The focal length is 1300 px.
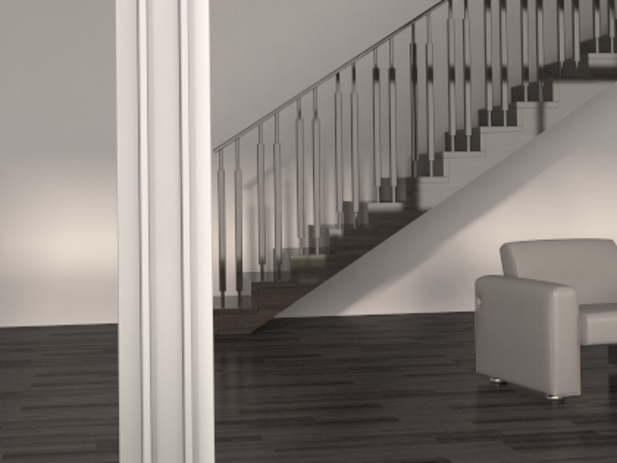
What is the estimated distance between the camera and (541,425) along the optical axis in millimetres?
5514

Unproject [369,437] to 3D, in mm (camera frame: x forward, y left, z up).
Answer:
(5344, -249, -832)

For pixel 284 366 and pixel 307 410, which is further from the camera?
pixel 284 366

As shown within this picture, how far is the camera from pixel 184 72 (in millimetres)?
3144

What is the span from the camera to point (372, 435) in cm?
537

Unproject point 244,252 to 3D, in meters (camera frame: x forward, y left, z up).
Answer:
(10.01, 0.49, -0.15)

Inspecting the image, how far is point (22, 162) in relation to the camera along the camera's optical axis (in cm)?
974

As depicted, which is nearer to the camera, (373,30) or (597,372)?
(597,372)

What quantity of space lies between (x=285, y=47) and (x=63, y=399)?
4.32 metres

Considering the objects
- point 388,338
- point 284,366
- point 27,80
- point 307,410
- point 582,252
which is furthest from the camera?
point 27,80

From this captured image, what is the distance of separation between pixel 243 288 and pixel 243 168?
0.99 metres

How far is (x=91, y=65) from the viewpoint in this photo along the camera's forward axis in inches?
385

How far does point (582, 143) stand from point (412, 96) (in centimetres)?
193

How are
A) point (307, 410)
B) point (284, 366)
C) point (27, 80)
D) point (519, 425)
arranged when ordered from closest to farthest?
point (519, 425), point (307, 410), point (284, 366), point (27, 80)

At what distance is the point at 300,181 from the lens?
9055mm

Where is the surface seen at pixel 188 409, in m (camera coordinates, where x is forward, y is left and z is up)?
(3.18, 0.29, -0.43)

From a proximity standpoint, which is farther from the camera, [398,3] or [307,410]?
[398,3]

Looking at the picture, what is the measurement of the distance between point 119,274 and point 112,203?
6.67m

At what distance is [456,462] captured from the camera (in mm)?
4845

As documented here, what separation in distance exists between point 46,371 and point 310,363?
148 cm

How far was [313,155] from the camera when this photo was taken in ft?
29.7

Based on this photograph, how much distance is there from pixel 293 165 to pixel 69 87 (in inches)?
70.2

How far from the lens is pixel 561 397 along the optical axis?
613 cm
